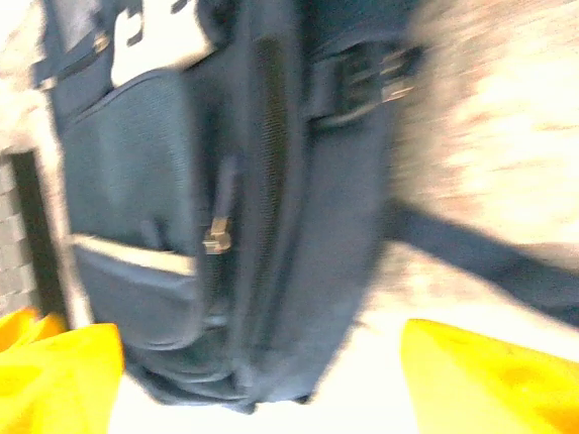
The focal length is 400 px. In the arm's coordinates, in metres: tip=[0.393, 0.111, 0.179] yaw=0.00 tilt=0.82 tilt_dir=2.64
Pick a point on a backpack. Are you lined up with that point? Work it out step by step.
Backpack: at (185, 151)
Where the gripper would land if lowered straight down: (462, 236)
Gap right in the picture ≈ -0.122 m
Gap up in the picture ≈ 0.046 m
Picture right, in the arm's axes = (cos(yaw), sin(yaw)) = (cos(0.00), sin(0.00)) = (1.000, 0.000)
Picture up, in the arm's axes = (-sin(yaw), cos(yaw)) = (0.000, 1.000)
Move = gap right × picture right + gap up × picture up = -0.122 × (1.000, 0.000) + 0.046 × (0.000, 1.000) = (-0.122, 0.046) m
Target = tip + move = (0.393, 0.111) + (-0.122, 0.046) = (0.271, 0.157) m
Length of the move = √((-0.122)² + 0.046²) = 0.130 m
Lined up (within 0.02 m)? 0.130 ≥ 0.02, so no
